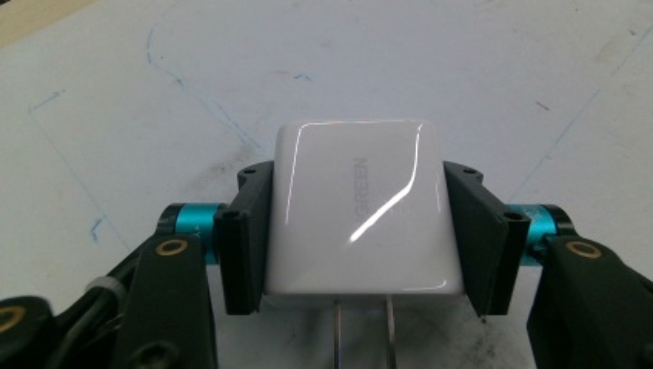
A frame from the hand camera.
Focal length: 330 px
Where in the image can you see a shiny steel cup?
Not in view.
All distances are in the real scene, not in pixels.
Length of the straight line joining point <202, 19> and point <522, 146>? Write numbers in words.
Fifteen centimetres.
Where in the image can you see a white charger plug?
<362, 216>
